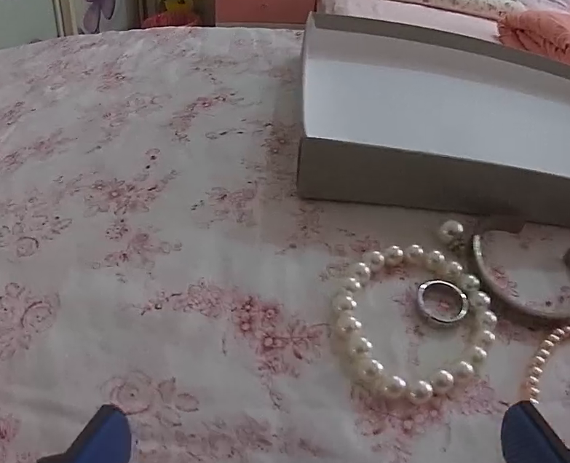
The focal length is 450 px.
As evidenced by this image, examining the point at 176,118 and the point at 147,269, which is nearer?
the point at 147,269

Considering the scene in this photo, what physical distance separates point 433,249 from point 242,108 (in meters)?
0.154

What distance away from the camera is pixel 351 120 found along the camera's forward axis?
0.272 meters

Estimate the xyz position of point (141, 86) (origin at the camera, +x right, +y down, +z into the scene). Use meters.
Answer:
(-0.104, -0.106, 0.302)

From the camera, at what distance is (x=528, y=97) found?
1.092ft

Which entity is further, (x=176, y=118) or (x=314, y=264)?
(x=176, y=118)

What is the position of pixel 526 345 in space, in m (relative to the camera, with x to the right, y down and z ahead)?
(0.099, 0.045, 0.160)

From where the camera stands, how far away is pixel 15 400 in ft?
0.435

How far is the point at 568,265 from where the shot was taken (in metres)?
0.194

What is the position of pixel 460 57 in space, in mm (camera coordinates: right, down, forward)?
(148, -156, 347)

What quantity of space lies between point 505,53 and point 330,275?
299 mm

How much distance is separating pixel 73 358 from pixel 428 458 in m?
0.130

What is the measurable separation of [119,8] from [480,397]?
209.3 cm

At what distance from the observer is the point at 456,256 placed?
0.194 metres

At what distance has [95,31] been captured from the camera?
5.042ft

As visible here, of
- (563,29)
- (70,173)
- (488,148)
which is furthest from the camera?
(563,29)

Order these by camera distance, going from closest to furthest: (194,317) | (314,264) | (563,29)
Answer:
(194,317)
(314,264)
(563,29)

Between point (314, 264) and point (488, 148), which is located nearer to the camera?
point (314, 264)

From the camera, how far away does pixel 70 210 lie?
0.675 feet

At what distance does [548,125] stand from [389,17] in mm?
1306

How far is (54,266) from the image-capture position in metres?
0.179

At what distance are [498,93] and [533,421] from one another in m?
0.315

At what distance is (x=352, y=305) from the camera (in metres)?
0.165
